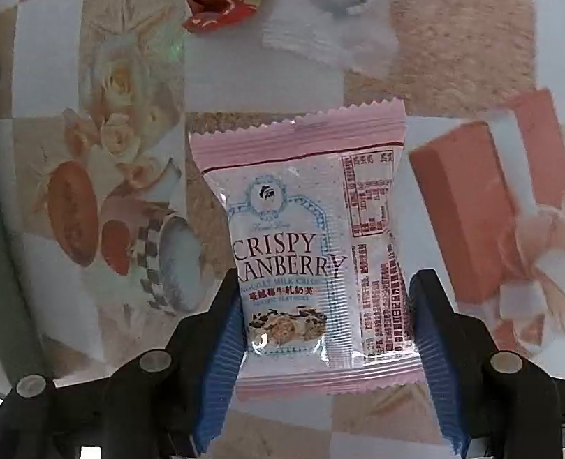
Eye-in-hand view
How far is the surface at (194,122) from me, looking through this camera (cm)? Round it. 15 cm, roughly.
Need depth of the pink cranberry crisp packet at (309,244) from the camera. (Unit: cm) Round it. It's about 11 cm away.
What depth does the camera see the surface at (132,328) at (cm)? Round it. Somewhere near 19 cm.
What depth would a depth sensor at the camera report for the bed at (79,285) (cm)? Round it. I'd need a view that shows the bed, and this one doesn't.
